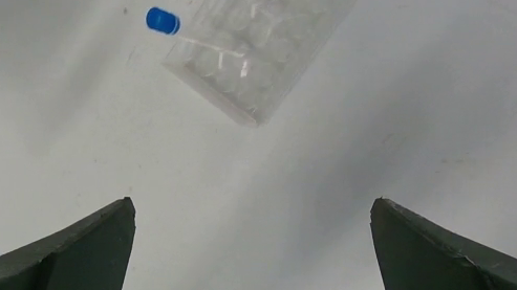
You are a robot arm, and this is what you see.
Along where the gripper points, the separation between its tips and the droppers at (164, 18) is 0.128 m.
